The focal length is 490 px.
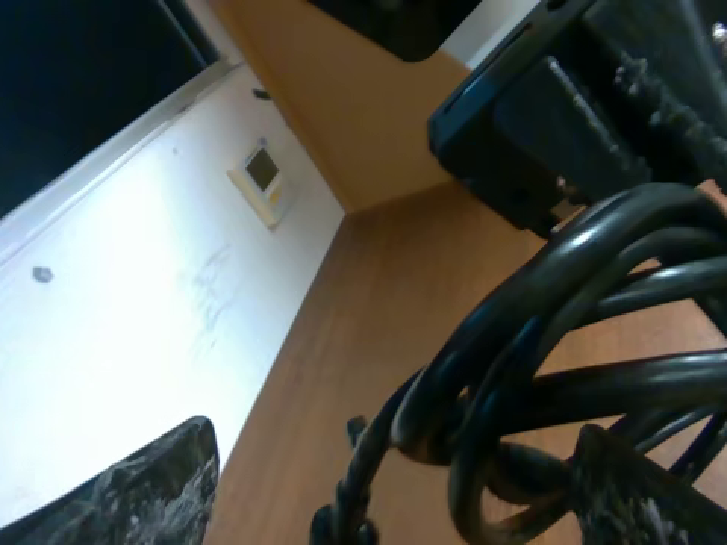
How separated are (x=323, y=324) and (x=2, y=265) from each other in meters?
0.43

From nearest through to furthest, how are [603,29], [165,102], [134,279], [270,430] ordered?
[603,29] → [134,279] → [270,430] → [165,102]

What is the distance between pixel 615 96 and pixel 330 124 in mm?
928

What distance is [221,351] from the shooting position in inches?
28.97

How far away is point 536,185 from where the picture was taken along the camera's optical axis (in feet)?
0.51

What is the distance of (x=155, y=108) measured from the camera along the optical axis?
788mm

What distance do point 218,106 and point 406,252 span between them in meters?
0.40

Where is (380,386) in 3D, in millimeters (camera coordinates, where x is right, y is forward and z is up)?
(24, 648, -150)

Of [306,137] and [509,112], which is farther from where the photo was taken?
[306,137]

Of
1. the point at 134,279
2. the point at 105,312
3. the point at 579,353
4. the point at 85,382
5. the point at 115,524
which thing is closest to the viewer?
the point at 115,524

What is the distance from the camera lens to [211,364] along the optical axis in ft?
2.34

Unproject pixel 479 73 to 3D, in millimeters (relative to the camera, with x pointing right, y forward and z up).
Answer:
(32, 132, 54)

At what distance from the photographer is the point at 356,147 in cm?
100.5

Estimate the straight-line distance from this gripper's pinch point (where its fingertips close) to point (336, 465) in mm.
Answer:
531

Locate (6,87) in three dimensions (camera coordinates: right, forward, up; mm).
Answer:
(-779, 1137, 407)

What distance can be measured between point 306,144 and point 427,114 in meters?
0.27

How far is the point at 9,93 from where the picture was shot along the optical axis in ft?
3.77

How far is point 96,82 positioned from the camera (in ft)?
3.54

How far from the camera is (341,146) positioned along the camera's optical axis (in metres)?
1.01

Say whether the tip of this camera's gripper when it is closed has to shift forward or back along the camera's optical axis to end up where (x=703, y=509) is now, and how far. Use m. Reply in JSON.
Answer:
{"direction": "back", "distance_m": 0.036}

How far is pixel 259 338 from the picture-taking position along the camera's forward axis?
804 millimetres

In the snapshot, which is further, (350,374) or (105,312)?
(350,374)

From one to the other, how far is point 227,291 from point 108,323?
19.5cm

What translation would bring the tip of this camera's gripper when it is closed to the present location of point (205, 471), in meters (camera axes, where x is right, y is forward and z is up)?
(-0.037, 0.001, -0.004)

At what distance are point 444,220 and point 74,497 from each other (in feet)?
2.78

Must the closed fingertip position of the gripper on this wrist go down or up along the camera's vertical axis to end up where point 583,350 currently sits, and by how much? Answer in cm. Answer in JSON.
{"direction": "down", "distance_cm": 5.2}

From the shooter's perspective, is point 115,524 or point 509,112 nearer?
point 115,524
